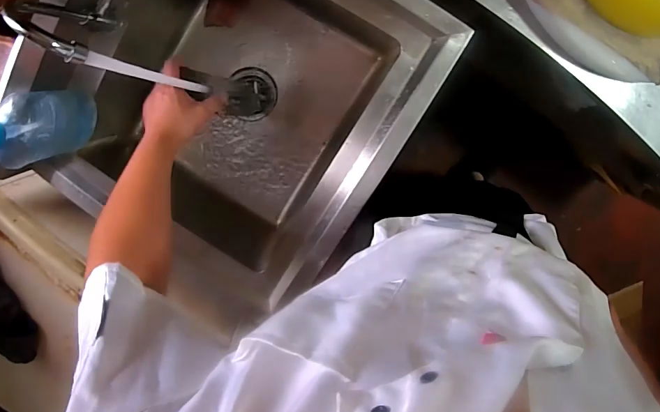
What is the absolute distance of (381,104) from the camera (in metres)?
0.64

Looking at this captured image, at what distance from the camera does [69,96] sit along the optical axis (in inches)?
23.19

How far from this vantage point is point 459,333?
1.036 feet

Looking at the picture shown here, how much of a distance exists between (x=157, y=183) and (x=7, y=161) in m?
0.27

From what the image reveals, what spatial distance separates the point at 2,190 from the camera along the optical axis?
627 millimetres

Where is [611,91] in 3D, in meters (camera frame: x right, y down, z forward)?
(0.500, -0.195, 0.618)

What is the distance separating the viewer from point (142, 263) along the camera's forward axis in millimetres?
432

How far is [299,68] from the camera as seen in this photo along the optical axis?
2.878 feet

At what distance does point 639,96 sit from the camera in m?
0.62

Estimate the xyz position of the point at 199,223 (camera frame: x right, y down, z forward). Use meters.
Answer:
(-0.306, 0.043, 0.976)

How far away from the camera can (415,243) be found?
0.44 meters

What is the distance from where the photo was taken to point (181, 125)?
57.2cm

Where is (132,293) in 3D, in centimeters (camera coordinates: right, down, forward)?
(-18.1, 8.3, 36.1)
